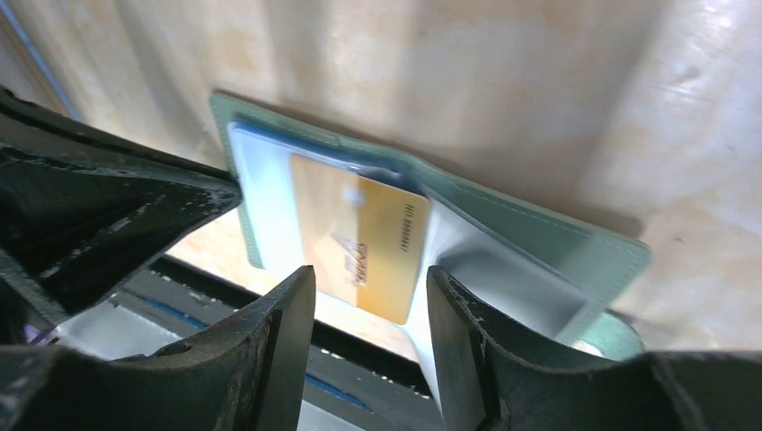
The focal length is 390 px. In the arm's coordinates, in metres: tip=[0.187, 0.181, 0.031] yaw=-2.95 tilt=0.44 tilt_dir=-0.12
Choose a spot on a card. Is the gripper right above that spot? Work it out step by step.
Card: pixel (363, 217)
Spot straight below the gripper: (382, 252)
Gap right in the image ≈ -0.008 m
Gap up in the image ≈ 0.016 m
Image right, in the arm's axes = (cos(yaw), sin(yaw)) = (cos(-2.95), sin(-2.95)) = (-0.982, -0.190)
Image up, in the arm's axes = (-sin(yaw), cos(yaw)) = (0.190, -0.982)
Move = gap right * image right + gap up * image up = -0.008 * (-0.982, -0.190) + 0.016 * (0.190, -0.982) = (0.011, -0.014) m
New position = tip + move = (0.187, 0.181) + (0.011, -0.014) = (0.198, 0.167) m
Length of the move = sqrt(0.011^2 + (-0.014)^2) = 0.018 m
Lined up (within 0.02 m)? 0.018 < 0.02, so yes
